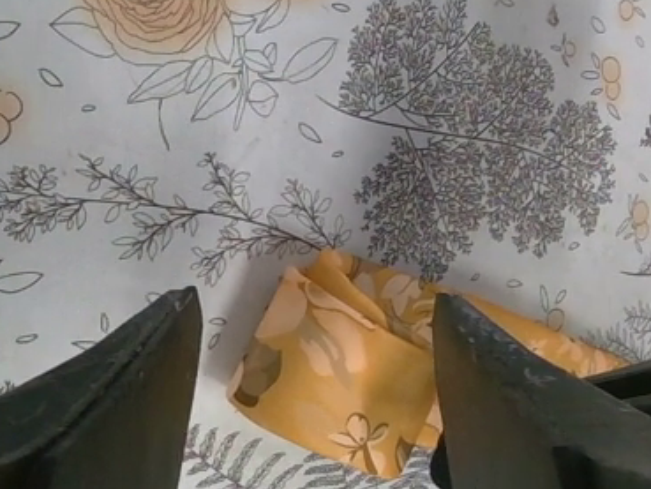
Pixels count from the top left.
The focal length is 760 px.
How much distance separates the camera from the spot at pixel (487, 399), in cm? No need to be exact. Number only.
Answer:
9
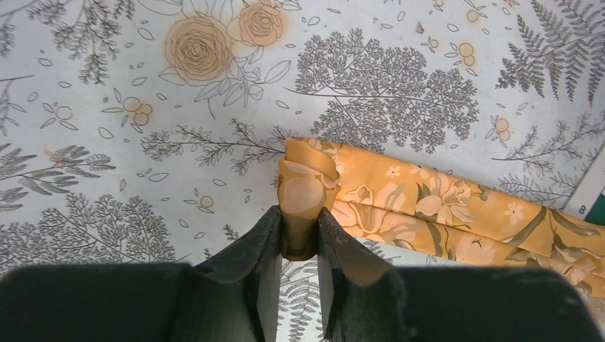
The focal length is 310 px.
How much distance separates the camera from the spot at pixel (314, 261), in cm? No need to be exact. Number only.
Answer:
20
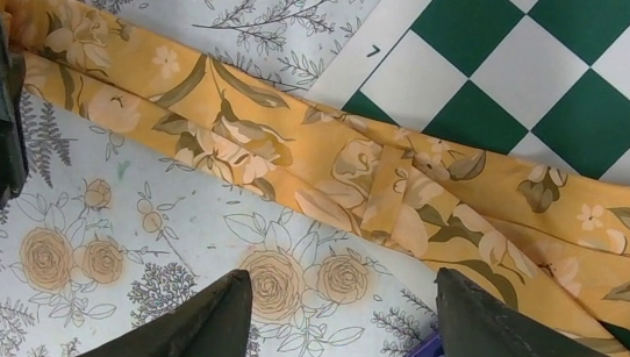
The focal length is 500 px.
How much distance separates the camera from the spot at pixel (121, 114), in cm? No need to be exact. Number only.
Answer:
29
